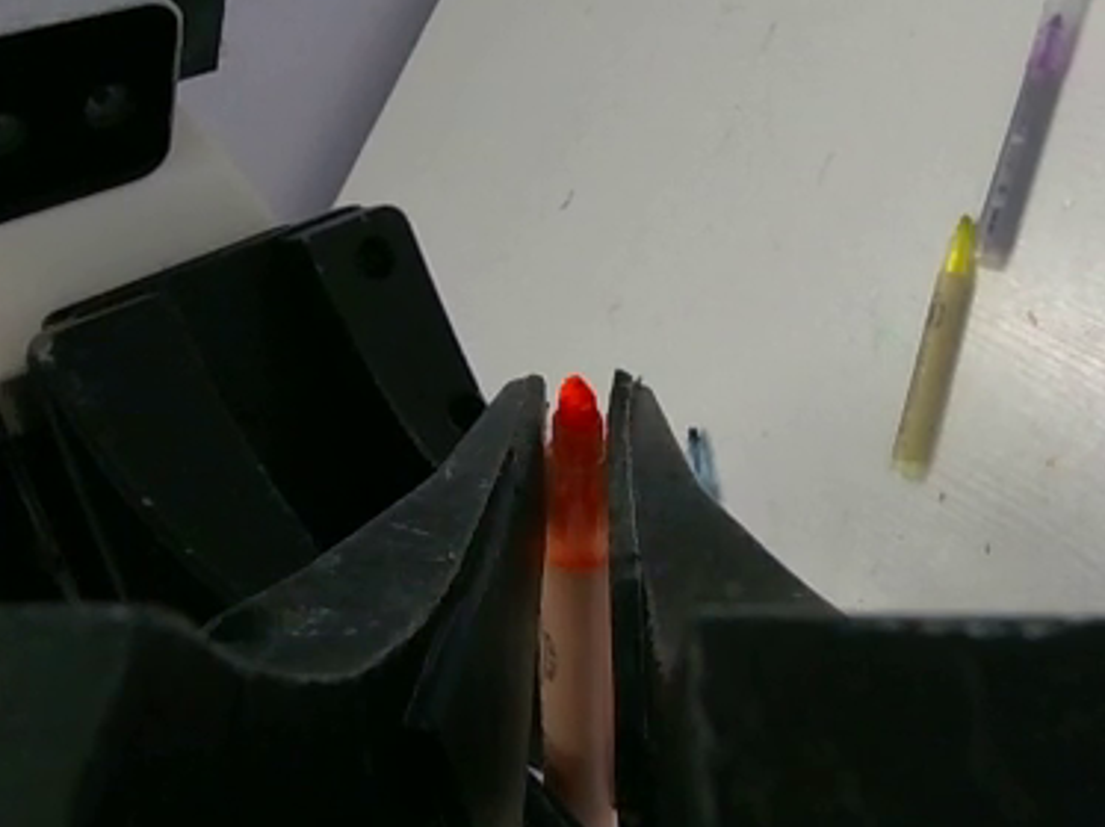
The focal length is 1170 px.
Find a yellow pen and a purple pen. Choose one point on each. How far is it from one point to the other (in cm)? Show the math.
Yellow pen: pixel (941, 344), depth ≈ 45.6 cm
Purple pen: pixel (1059, 22), depth ≈ 46.8 cm
Gap across the image ≈ 13.9 cm
Depth gap = 46.8 - 45.6 = 1.2 cm
Distance = sqrt(gap across the image^2 + depth gap^2) = sqrt(13.9^2 + 1.2^2) = 14.0 cm
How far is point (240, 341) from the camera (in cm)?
20.1
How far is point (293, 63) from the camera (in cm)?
77.5
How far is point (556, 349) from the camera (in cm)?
60.6
